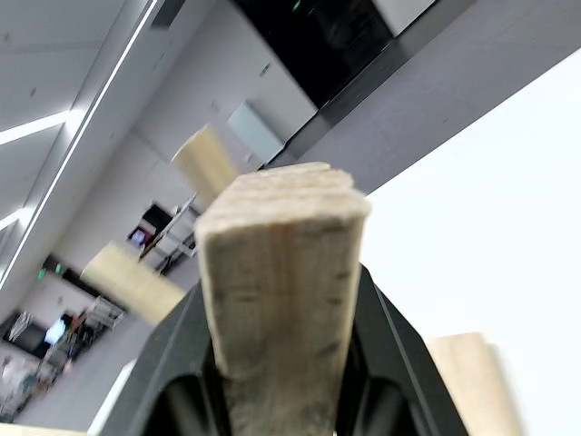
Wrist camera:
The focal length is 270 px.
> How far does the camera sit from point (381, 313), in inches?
roughly 2.6 in
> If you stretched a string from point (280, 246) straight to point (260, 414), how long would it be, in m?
roughly 0.041 m
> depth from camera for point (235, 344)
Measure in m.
roughly 0.056 m
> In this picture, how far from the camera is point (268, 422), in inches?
roughly 2.5 in
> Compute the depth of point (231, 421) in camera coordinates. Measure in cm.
roughly 6.3 cm
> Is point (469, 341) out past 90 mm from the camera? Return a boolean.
true
